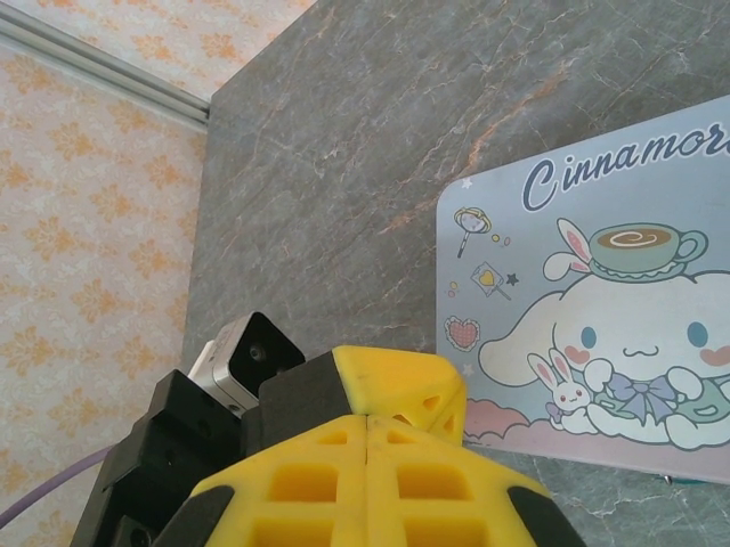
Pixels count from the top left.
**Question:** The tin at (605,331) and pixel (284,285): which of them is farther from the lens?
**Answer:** pixel (284,285)

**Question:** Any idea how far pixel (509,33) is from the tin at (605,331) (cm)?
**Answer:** 24.5 cm

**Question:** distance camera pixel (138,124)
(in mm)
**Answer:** 677 mm

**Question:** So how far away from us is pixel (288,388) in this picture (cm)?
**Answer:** 14.4 cm

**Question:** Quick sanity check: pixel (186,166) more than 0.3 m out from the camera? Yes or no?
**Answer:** yes

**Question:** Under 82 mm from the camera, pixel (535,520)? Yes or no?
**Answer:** yes

